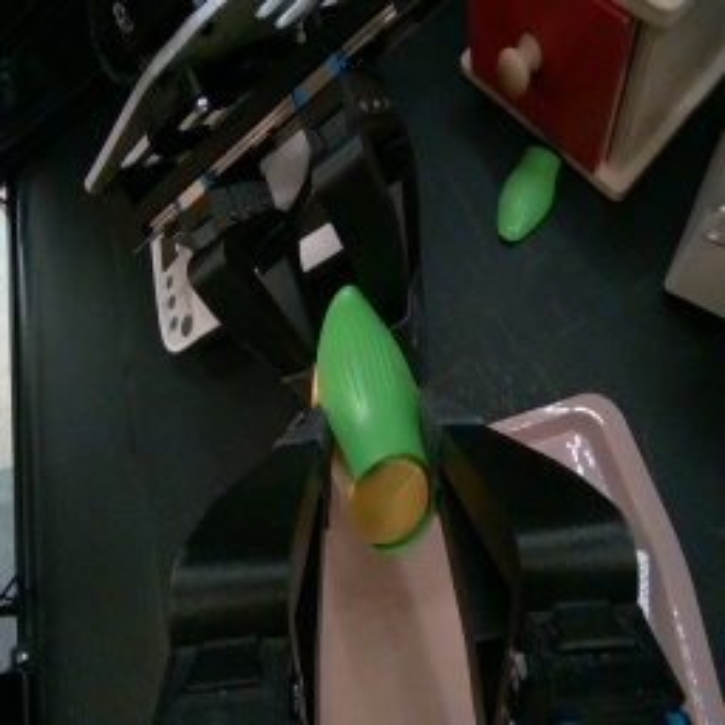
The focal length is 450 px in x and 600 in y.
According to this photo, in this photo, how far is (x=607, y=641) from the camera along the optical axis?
70mm

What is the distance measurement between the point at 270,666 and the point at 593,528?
0.184 feet

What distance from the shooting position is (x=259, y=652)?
70 millimetres

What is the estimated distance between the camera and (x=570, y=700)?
0.219ft

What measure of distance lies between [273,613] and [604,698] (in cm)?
5.0

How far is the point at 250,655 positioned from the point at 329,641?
212 mm

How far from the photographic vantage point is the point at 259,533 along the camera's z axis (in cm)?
7.9

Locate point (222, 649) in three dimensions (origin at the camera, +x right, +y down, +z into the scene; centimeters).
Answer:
(-2.2, 3.4, 7.0)

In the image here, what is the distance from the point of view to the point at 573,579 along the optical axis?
0.236 ft

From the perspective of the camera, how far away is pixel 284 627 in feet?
0.231

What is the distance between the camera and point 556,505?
0.082 metres

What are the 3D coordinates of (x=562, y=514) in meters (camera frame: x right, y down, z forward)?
(0.036, 0.020, 0.079)

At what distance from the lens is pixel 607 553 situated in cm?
7.3
